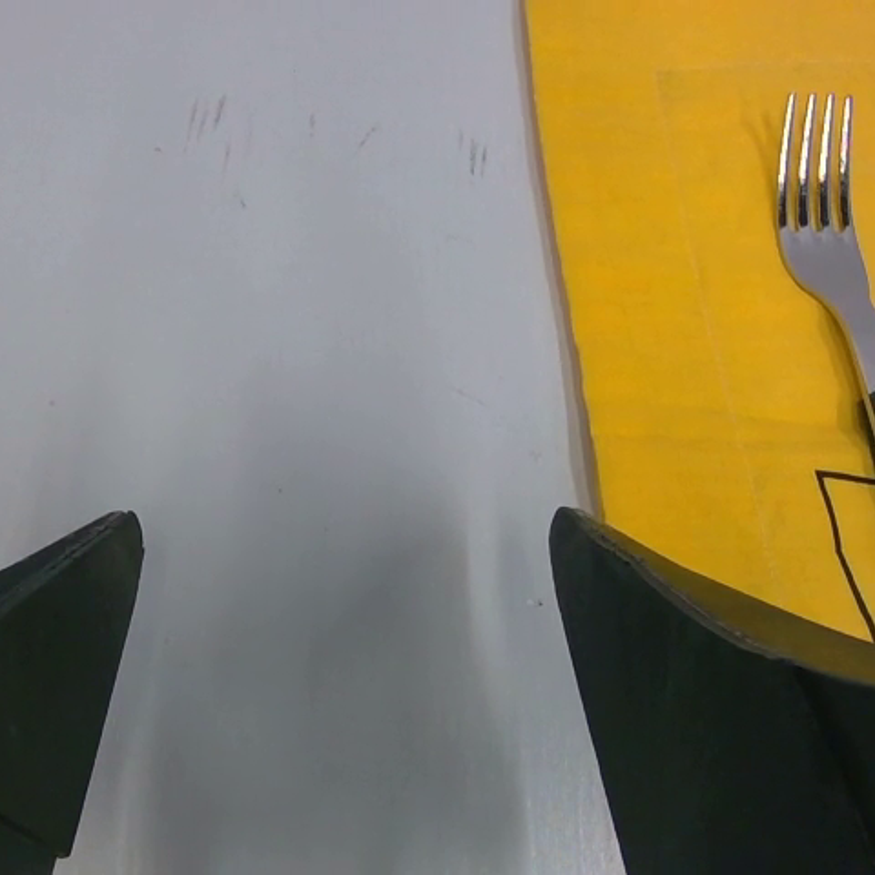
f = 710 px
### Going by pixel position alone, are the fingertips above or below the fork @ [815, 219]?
The fingertips appear below the fork @ [815, 219] in the picture.

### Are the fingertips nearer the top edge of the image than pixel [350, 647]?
Yes.

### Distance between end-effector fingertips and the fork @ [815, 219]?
Around 0.189 m to the fork @ [815, 219].

